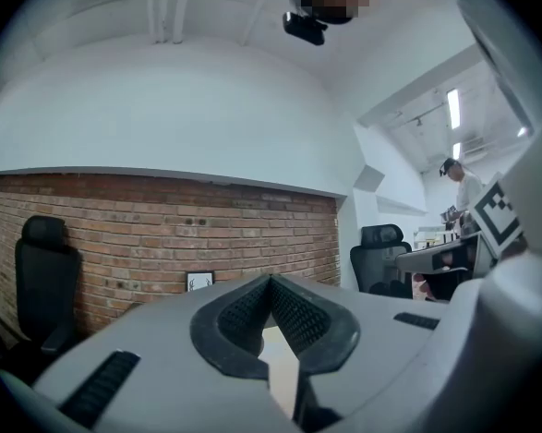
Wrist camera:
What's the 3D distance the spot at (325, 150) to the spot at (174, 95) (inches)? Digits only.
45.5
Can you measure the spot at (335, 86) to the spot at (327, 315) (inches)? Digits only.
80.9
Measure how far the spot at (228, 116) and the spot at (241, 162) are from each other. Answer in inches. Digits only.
12.8
